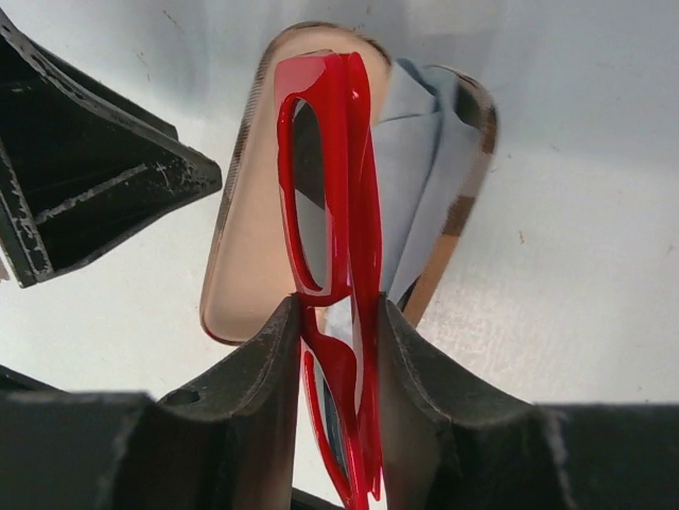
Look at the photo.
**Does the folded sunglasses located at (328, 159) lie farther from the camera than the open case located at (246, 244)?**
No.

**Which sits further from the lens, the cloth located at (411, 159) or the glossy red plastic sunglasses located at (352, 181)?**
The cloth.

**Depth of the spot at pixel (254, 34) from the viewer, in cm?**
21.9 centimeters.

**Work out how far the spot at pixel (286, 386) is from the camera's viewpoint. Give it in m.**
0.090 meters.

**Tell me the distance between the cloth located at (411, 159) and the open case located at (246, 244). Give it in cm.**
8.4 centimeters.

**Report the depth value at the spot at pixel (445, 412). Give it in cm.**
6.3 centimeters.

